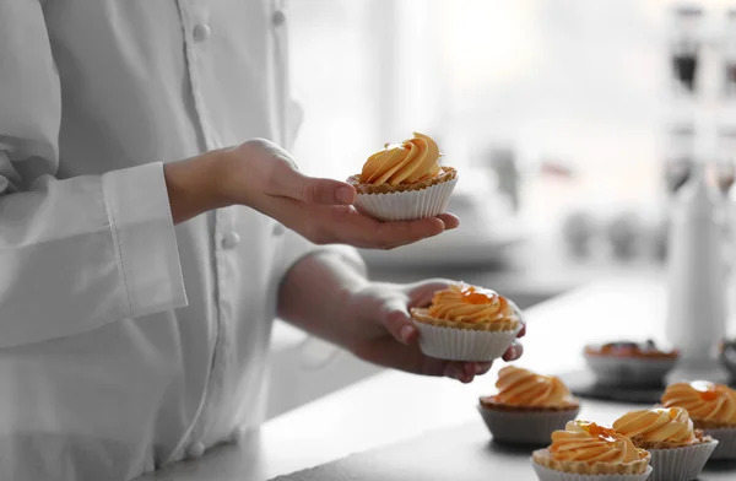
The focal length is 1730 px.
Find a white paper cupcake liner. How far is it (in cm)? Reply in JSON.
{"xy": [464, 342], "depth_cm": 124.7}
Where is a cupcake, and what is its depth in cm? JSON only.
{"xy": [466, 324], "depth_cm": 124.8}
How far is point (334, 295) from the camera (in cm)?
132.1
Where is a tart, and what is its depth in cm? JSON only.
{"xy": [405, 182], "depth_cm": 116.6}
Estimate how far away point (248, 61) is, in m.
1.27
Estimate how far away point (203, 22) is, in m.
1.21
